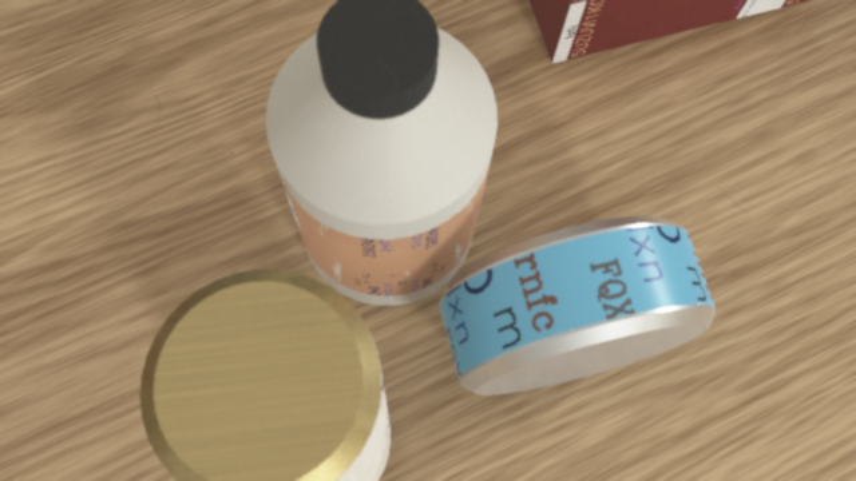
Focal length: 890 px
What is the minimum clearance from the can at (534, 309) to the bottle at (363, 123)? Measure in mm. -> 10
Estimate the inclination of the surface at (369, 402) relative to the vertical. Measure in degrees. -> 45
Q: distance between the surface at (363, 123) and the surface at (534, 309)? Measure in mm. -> 73
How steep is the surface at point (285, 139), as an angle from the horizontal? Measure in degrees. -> 53
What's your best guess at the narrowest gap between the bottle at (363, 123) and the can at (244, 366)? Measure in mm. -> 27
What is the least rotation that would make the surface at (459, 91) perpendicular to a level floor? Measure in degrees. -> 37
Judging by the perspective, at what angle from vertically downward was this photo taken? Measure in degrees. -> 18
